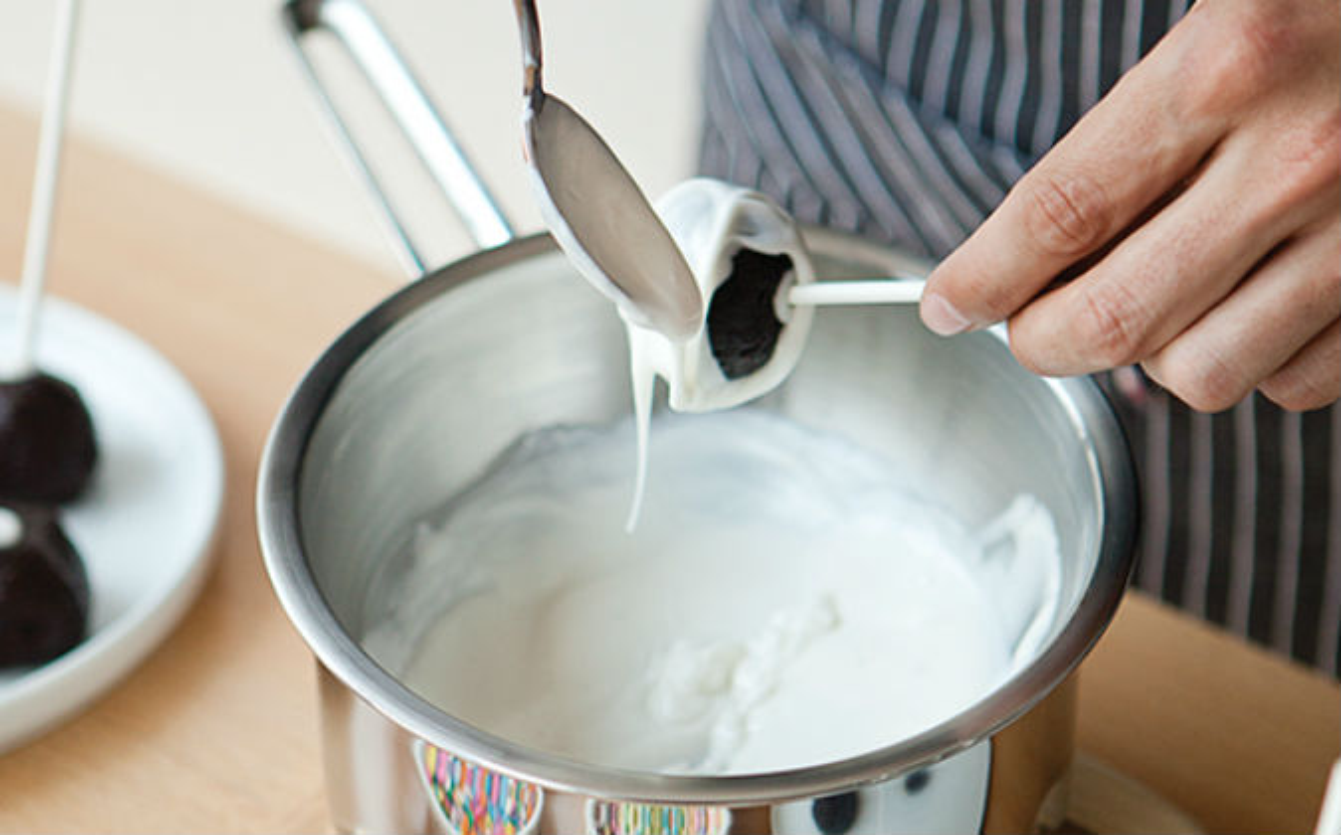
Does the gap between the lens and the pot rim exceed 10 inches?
Yes
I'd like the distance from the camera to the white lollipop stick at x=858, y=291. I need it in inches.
Approximately 17.8 inches
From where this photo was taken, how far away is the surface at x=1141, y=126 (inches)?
Approximately 16.2 inches
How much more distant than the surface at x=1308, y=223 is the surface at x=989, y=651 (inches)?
Approximately 3.7 inches
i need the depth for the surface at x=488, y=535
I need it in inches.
Approximately 21.5 inches
